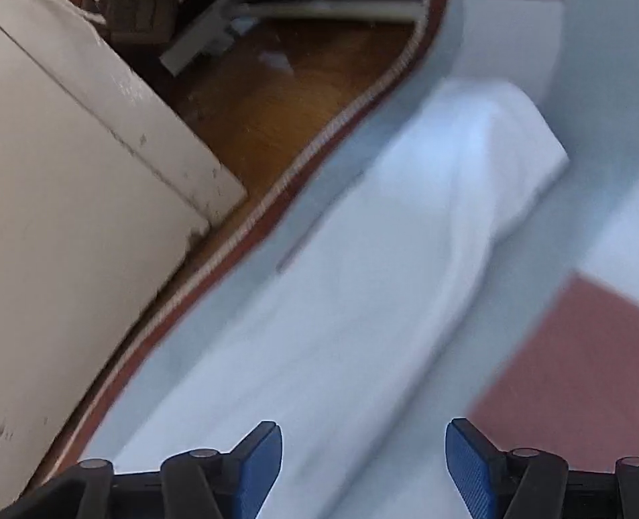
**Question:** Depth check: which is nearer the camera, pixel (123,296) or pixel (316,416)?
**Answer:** Pixel (316,416).

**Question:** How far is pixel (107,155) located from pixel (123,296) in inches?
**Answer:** 3.3 inches.

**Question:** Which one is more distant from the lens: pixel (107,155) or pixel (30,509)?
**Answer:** Pixel (107,155).

